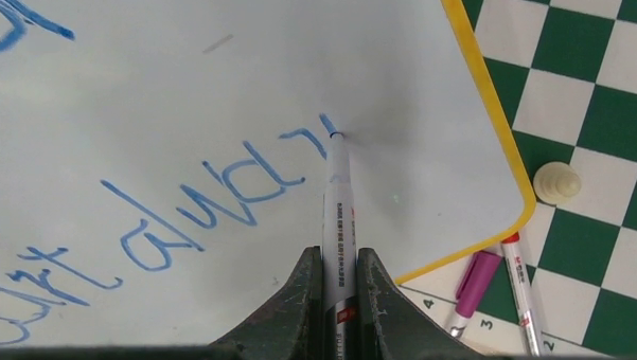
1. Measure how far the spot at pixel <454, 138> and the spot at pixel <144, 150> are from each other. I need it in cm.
12.0
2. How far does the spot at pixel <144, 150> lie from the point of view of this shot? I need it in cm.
17.4
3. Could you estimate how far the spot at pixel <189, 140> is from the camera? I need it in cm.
17.2
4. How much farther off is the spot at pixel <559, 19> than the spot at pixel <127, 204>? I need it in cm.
6.5
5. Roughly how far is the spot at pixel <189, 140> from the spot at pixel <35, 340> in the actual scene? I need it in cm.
16.5
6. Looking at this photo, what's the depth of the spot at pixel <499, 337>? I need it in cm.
26.8
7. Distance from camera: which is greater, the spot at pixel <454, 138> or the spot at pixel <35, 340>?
spot at pixel <35, 340>
